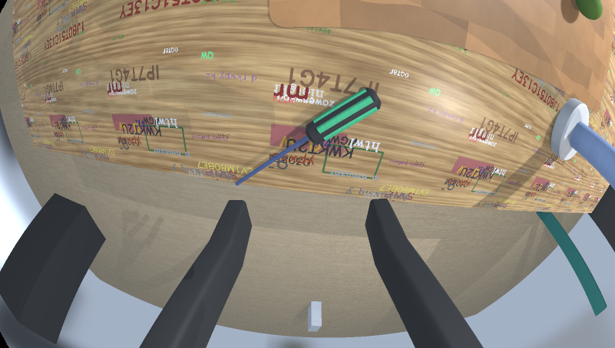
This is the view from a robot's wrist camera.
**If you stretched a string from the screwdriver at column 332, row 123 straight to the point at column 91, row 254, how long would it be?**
Close to 284.3 cm.

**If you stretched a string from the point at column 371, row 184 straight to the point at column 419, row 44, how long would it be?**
Close to 13.4 cm.

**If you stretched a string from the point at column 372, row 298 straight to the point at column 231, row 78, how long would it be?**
Close to 249.4 cm.

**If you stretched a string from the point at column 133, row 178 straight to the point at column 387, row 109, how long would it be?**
Close to 158.5 cm.

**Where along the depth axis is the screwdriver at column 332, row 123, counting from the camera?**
I'd estimate 15.0 cm.

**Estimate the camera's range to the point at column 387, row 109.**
It's 16.2 cm away.

